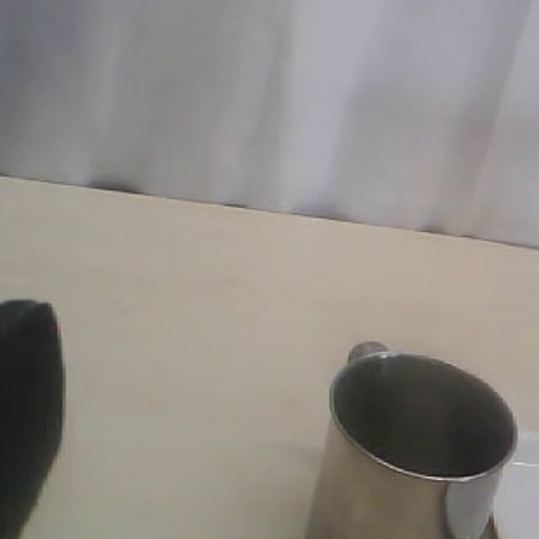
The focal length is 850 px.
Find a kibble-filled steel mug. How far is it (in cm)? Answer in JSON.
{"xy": [423, 437], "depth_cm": 40.8}
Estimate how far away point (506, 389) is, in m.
0.54
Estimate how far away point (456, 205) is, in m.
0.72
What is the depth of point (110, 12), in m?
0.64
